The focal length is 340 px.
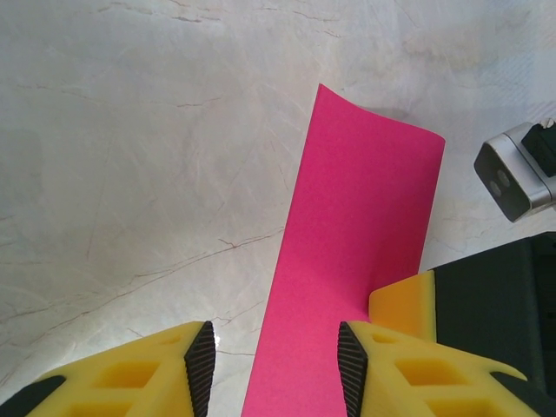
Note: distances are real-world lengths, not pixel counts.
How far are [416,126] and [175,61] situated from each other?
158 mm

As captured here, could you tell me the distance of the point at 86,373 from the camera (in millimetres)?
64

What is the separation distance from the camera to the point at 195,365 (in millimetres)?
74

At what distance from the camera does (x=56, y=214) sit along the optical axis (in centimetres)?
9.3

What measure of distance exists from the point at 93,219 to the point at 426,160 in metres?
0.197

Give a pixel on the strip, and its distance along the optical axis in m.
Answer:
[356,243], 0.181 m

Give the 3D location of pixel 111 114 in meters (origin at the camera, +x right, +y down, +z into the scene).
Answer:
(-0.047, -0.028, 0.099)

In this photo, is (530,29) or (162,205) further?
(530,29)

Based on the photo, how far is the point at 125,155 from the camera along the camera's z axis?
0.103 meters

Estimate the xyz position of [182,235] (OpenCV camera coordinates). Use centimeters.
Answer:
(-3.1, 0.9, 11.7)

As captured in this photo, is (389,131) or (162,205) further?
(389,131)

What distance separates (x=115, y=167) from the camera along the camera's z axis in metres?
0.101

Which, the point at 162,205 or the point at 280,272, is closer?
the point at 162,205

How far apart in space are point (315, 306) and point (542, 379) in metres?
0.087

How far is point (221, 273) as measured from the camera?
0.423ft

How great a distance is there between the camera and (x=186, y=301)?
120 mm

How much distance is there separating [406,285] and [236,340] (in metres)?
0.077

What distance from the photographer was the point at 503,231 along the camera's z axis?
34.2 cm
